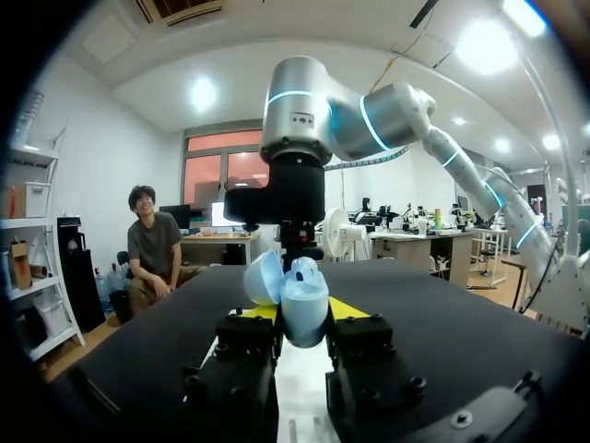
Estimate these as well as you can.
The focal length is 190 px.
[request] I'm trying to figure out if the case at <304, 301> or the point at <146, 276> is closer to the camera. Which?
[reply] the case at <304, 301>
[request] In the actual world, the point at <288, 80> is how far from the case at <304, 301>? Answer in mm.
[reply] 266 mm
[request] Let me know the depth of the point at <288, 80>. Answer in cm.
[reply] 21.1 cm
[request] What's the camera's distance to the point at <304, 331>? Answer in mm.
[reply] 92 mm
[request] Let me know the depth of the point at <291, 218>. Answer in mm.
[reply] 201 mm
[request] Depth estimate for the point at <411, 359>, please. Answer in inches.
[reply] 6.2 in
